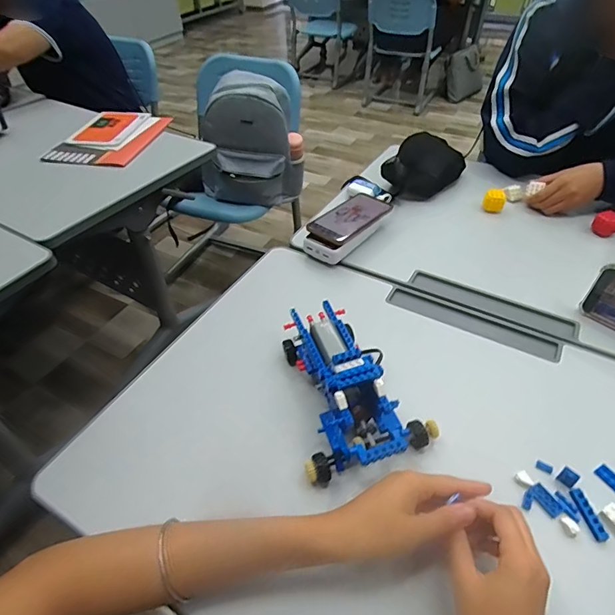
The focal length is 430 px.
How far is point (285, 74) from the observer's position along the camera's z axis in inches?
51.99

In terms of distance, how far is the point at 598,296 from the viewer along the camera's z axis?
0.580 m

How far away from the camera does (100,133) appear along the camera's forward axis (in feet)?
3.847

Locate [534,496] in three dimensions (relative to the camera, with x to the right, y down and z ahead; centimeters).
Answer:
(22.8, 18.9, 42.7)

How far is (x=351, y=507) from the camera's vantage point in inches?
14.26

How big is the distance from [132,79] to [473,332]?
1548 mm

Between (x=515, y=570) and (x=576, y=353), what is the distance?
330 millimetres

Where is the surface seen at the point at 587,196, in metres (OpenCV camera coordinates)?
(0.492, -0.195, 0.749)

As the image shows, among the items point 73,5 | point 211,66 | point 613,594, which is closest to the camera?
point 613,594

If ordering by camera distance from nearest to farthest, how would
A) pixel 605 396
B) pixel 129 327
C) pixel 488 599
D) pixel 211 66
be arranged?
pixel 488 599
pixel 605 396
pixel 211 66
pixel 129 327

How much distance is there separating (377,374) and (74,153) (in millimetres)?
1043

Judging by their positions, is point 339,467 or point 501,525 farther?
point 339,467

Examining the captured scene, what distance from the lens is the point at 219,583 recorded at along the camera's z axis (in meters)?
0.353

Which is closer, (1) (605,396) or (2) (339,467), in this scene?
(2) (339,467)

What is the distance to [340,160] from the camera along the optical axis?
7.707 feet

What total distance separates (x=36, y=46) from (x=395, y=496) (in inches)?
57.95

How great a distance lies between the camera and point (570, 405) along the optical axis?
0.517 m

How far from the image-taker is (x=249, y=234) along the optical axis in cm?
192.1

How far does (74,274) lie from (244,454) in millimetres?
1039

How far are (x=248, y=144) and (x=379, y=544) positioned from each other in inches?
45.89

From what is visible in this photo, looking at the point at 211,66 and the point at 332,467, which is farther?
the point at 211,66

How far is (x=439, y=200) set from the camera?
830 mm

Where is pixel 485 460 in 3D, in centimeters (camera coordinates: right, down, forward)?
(21.7, 18.6, 51.8)
